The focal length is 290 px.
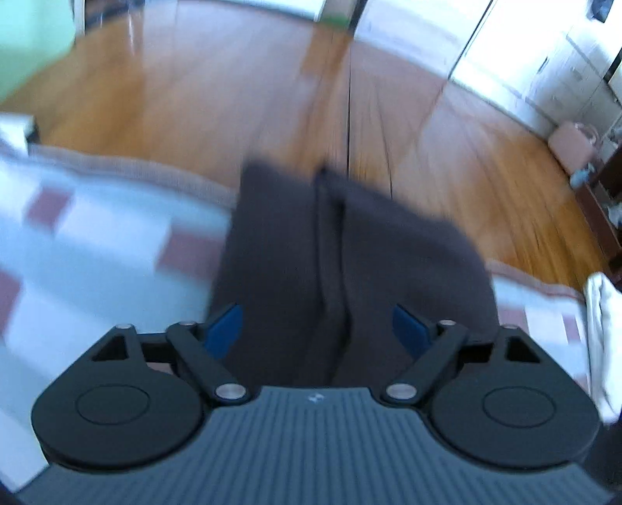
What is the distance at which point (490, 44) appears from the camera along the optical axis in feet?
2.796

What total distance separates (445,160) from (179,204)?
18.97 inches

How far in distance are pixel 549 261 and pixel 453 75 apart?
39.34 inches

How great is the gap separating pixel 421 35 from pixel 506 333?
1.322 meters

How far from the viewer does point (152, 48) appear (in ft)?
1.588

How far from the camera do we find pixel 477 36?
842mm

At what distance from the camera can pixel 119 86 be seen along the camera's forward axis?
372 millimetres

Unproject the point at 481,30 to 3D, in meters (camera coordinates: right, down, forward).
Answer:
(0.723, -0.968, 0.815)

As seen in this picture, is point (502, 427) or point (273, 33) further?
point (273, 33)

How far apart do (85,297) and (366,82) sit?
72.3cm

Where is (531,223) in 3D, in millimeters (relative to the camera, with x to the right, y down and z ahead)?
(482, -67, 515)

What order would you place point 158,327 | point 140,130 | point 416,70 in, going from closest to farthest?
point 158,327 < point 140,130 < point 416,70

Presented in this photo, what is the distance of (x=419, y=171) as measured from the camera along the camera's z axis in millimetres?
454

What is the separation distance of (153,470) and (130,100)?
0.514 metres

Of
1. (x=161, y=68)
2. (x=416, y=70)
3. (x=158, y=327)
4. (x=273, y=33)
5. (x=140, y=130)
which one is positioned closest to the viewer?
(x=158, y=327)

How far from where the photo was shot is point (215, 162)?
0.330 metres

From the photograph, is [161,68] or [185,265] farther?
[161,68]

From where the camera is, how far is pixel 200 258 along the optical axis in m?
0.252

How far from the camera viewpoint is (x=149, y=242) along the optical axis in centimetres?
24.2

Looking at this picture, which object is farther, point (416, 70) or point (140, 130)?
point (416, 70)

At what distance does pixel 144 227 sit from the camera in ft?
0.813

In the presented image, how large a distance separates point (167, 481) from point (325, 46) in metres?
0.991

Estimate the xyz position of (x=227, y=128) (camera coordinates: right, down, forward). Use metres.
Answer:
(-0.124, -0.177, 0.372)
